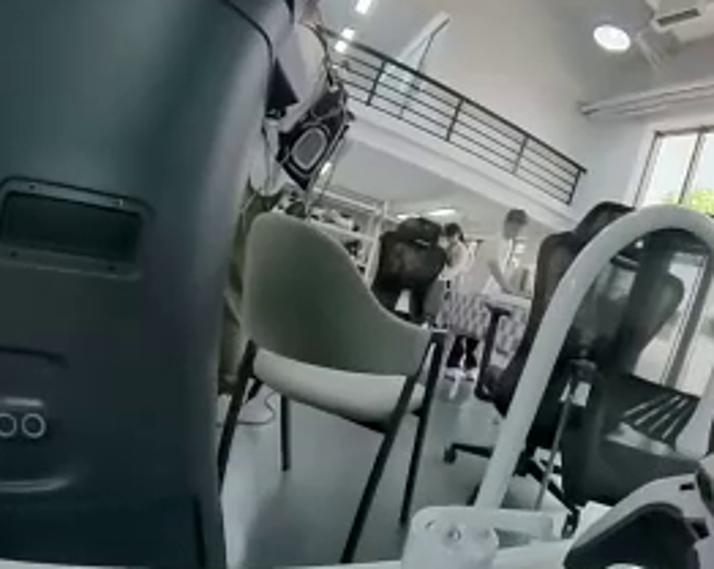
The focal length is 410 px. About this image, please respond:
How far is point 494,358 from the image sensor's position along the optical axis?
1.551 metres

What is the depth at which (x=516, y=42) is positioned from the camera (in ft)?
20.160

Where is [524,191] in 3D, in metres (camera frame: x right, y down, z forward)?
(2.668, -1.669, 6.696)

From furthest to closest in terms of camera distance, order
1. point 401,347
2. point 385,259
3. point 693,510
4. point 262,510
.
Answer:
point 385,259 > point 262,510 > point 401,347 > point 693,510

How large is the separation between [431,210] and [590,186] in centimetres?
285.3

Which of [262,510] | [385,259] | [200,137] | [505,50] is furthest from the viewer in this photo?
[505,50]

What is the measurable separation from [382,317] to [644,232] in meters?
0.670

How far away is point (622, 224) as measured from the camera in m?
0.194

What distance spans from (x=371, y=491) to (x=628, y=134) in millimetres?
7537

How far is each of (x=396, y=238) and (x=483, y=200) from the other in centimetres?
430.1

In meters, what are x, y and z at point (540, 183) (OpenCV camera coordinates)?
(3.030, -1.900, 6.855)

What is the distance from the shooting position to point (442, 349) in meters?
1.025

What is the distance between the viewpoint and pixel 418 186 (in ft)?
22.205

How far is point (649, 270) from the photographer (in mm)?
589

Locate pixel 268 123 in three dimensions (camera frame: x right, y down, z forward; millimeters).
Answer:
(-321, -549, 1538)

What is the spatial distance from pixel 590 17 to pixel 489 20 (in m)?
1.614

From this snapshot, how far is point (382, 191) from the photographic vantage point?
6996 mm

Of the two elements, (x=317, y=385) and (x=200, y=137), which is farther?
(x=317, y=385)

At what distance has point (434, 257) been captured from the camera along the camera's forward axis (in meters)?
3.028

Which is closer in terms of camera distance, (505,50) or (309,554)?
(309,554)

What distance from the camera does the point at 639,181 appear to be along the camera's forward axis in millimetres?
5650

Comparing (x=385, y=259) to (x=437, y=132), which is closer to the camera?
(x=385, y=259)

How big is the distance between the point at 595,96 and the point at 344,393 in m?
7.854
